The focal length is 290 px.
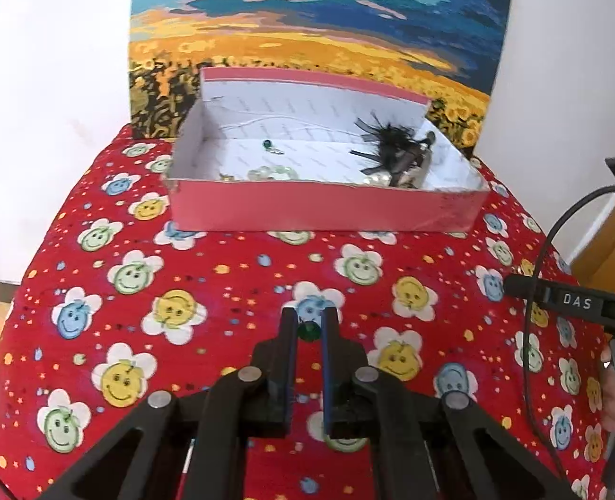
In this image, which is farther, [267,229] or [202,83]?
[202,83]

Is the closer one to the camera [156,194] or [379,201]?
[379,201]

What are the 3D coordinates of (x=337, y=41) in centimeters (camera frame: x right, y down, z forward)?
(3.4, -23.7, 26.8)

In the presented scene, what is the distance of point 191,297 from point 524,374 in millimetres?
240

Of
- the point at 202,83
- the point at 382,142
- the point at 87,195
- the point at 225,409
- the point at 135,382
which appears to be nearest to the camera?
the point at 225,409

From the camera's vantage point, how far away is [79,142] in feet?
1.085

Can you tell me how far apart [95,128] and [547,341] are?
0.607 m

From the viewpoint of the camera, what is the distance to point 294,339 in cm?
9.8

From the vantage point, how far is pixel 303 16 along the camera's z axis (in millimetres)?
244

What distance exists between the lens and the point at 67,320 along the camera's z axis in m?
0.137

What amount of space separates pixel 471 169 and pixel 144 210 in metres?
0.317

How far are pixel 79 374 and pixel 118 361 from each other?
0.097 ft

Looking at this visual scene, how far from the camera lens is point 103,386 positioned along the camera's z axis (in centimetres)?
11.9

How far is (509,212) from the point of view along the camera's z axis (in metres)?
0.307

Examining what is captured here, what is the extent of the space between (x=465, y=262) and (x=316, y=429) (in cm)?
18.8

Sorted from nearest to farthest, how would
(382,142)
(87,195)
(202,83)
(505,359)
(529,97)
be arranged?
(505,359), (87,195), (202,83), (382,142), (529,97)

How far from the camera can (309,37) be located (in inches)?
10.33

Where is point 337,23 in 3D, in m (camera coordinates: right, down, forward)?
(0.033, -0.255, 0.253)

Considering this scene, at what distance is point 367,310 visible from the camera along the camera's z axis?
0.603 feet

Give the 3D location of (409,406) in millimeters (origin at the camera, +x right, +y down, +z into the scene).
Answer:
(26, 41, 64)

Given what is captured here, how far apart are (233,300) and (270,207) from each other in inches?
2.70

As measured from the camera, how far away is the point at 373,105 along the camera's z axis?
308 millimetres

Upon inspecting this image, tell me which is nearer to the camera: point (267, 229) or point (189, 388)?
point (189, 388)
